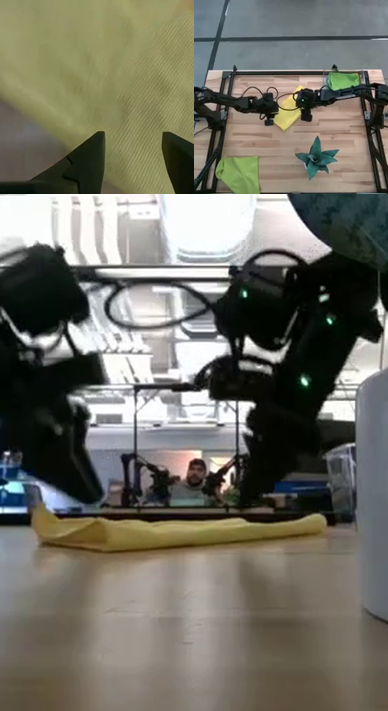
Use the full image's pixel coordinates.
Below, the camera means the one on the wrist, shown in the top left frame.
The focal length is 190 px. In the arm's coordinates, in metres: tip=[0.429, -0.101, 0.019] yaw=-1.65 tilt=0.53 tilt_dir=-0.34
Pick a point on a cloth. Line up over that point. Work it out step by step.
Cloth: pixel (169, 89)
Going straight down, the gripper lands at: (129, 139)
Offset right in the picture: about 0.031 m
Offset up in the picture: about 0.038 m
Picture right, in the arm's axes = (cos(yaw), sin(yaw)) = (cos(-1.65), sin(-1.65)) = (-0.079, -0.997)
Picture up, in the arm's axes = (-sin(yaw), cos(yaw)) = (0.997, -0.079)
Move = offset right * picture right + offset up * picture up = 0.031 * (-0.079, -0.997) + 0.038 * (0.997, -0.079) = (0.035, -0.034) m
Goal = tip + move = (0.429, -0.101) + (0.035, -0.034) = (0.464, -0.135) m
Distance to move = sqrt(0.035^2 + (-0.034)^2) = 0.049 m
Already lined up (within 0.02 m)? 0.049 >= 0.02, so no
